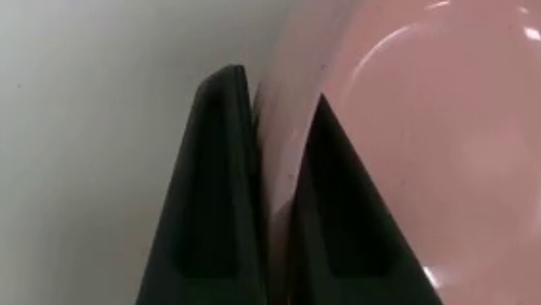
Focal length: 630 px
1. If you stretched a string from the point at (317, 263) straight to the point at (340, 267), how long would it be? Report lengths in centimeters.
0.5 centimeters
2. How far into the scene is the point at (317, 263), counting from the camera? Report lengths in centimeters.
7.9 centimeters
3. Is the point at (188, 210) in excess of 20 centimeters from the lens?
No
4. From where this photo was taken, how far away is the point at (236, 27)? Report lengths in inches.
8.4 inches
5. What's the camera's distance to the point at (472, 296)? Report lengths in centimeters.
16.3 centimeters
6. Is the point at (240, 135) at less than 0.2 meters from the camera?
Yes
